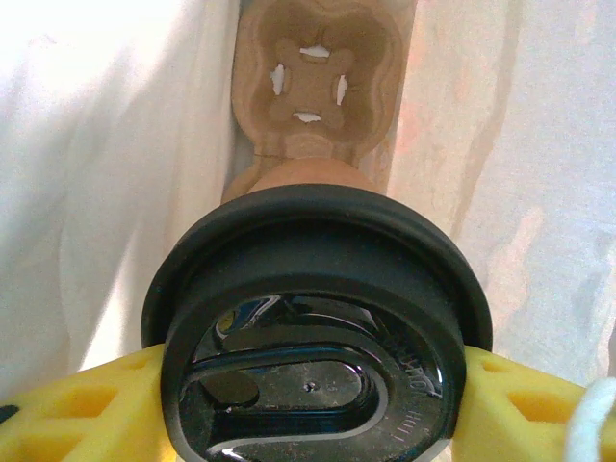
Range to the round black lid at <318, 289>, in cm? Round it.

~7 cm

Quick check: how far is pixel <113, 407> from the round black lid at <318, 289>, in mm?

~41 mm

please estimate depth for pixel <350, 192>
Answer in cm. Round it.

~8 cm

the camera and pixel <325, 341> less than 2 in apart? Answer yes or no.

No

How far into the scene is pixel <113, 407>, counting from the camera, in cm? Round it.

~6 cm

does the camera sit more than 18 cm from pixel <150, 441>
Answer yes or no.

No

